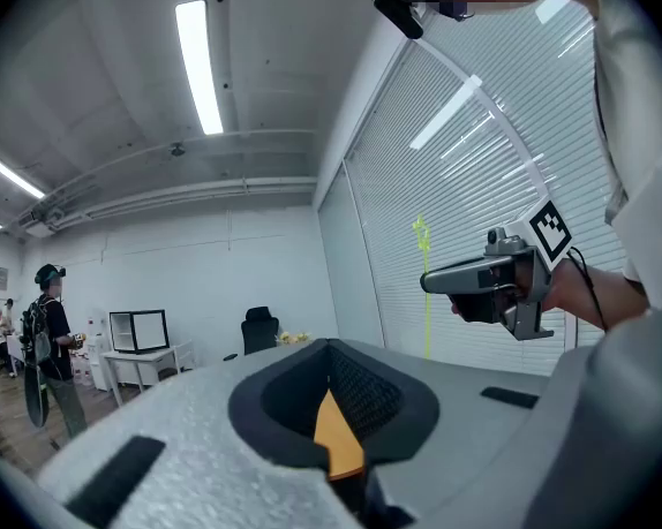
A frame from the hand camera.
Camera distance of the surface at (410, 217) (cm)? Use a full sentence.
Relative to the camera, the surface at (410, 217) sits at a depth of 93 cm.
Which has the larger distance to the camera, the surface at (321, 256) or the surface at (344, 318)? Use a full sentence.
From the camera's viewpoint, the farther of the surface at (321, 256) and the surface at (344, 318) is the surface at (321, 256).
Checking: how far is the surface at (207, 256) from my camera right now (cm)? Use a full sentence.
The surface at (207, 256) sits 223 cm from the camera.
Depth ordering question: the surface at (439, 280) in front of the surface at (250, 119) relative to the camera? Write 1 for yes and 0 for no.
1
Say the depth of the surface at (216, 314). Measure in cm. Use a full sentence.
The surface at (216, 314) lies at roughly 214 cm from the camera.
Find the real distance, not the image one, between the surface at (439, 280) and the surface at (207, 256). Measure in cm. Use a full sentence.
The actual distance between the surface at (439, 280) and the surface at (207, 256) is close to 283 cm.
How far off is the surface at (250, 119) from the surface at (344, 318) (cm)? Use a full sentence.
Going straight from the surface at (344, 318) to the surface at (250, 119) covers 294 cm.
Measure how far the surface at (321, 256) and the surface at (410, 217) are from each other. Measure in cm. Use a full sentence.
From the surface at (321, 256) to the surface at (410, 217) it is 183 cm.
